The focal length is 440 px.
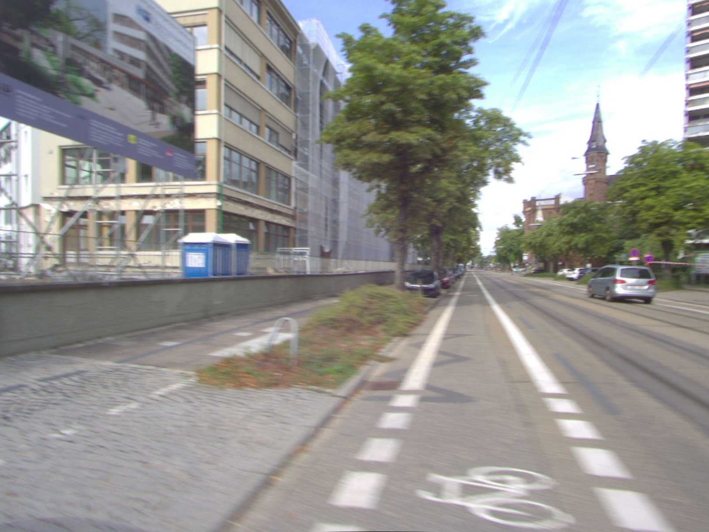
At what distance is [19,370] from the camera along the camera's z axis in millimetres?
5945

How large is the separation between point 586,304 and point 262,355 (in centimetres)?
1670

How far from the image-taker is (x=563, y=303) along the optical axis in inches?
753

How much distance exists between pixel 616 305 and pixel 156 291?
18.4 meters

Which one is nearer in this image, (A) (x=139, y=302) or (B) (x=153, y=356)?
(B) (x=153, y=356)

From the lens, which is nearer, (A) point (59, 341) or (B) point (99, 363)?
(B) point (99, 363)

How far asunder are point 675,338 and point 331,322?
25.8 feet

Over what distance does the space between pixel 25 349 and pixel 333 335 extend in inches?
195

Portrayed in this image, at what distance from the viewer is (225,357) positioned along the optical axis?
7172 mm

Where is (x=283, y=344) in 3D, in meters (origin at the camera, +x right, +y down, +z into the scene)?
(-1.31, 1.41, 8.11)

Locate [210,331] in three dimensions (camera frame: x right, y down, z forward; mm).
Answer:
(-3038, 1345, 9339)

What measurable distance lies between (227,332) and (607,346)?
779cm

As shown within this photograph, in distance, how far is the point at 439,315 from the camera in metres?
14.5

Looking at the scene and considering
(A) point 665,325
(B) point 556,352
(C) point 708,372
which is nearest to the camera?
(C) point 708,372

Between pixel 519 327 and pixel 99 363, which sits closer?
pixel 99 363

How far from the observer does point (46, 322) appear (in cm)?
693

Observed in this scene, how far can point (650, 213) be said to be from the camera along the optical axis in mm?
29247

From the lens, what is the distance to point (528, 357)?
7.51 meters

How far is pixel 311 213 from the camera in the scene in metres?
38.5

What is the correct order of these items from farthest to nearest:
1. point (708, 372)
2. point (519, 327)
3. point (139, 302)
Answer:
point (519, 327)
point (139, 302)
point (708, 372)

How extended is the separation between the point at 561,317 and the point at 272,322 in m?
9.08

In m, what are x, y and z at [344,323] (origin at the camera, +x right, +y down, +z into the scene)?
(-0.21, 1.19, 9.33)

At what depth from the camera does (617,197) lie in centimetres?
3190
